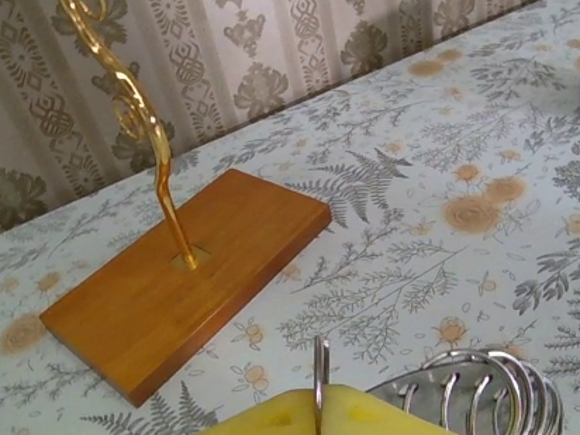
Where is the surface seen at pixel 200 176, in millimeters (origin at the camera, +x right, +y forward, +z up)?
(-90, 559, 41)

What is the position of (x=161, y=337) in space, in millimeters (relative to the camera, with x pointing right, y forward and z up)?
(-88, 381, -82)

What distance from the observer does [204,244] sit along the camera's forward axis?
44.8cm

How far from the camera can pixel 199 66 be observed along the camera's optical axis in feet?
1.894

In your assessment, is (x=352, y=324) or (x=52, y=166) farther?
(x=52, y=166)

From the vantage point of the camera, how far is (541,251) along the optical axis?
15.53 inches

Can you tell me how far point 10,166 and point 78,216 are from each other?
0.080 meters

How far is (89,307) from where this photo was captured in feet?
1.370

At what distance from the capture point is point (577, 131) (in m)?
0.494

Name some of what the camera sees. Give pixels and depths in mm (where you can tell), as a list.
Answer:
- keyring [475,404]
- stand [180,290]: 412 mm

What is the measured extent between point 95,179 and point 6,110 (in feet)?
0.360

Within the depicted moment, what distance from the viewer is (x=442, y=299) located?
38.0cm

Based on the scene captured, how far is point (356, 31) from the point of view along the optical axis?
2.115ft

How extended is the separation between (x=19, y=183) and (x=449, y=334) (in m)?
0.436

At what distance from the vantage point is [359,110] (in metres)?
0.598

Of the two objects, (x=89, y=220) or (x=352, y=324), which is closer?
(x=352, y=324)

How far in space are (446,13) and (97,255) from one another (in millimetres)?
515

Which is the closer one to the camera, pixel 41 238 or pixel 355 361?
pixel 355 361
